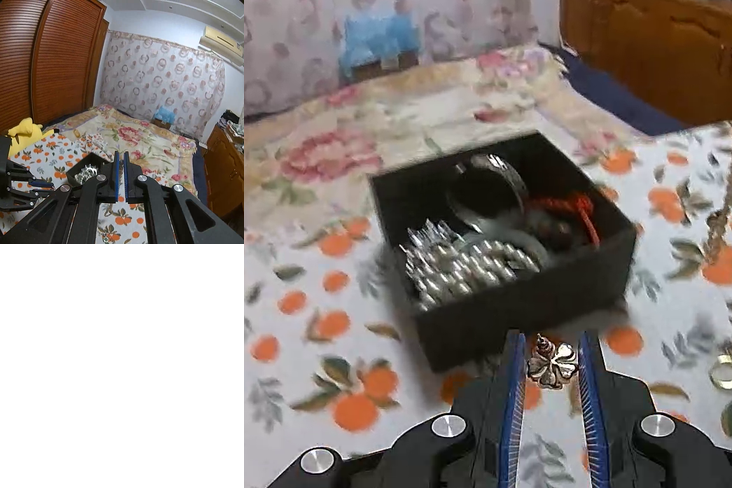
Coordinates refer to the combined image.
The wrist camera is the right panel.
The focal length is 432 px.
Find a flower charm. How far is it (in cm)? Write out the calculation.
Position in the image: (551, 361)
Edge pixels: (546, 388), (559, 341)
Size in pixels = √((559 − 546)² + (388 − 341)²) = 49 px
Real size ≈ 1.5 cm
Depth = focal length × real size ÷ size in pixels = 432 × 1.5 ÷ 49 = 13.2 cm
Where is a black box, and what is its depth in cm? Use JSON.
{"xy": [508, 244], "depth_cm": 27.7}
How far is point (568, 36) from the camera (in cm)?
218.1
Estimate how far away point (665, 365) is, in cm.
23.2
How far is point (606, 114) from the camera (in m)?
1.102
